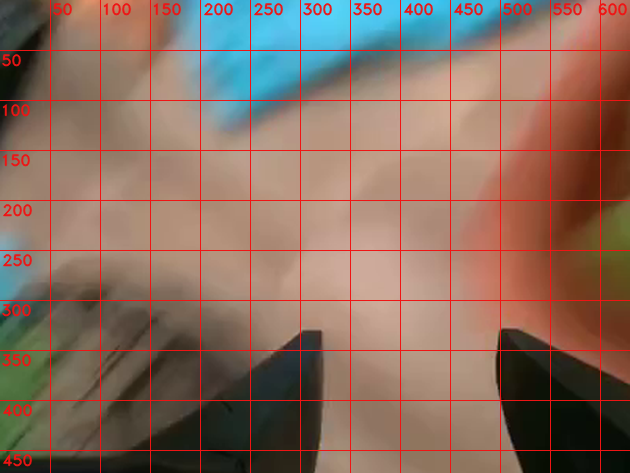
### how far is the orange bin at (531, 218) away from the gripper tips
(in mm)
231

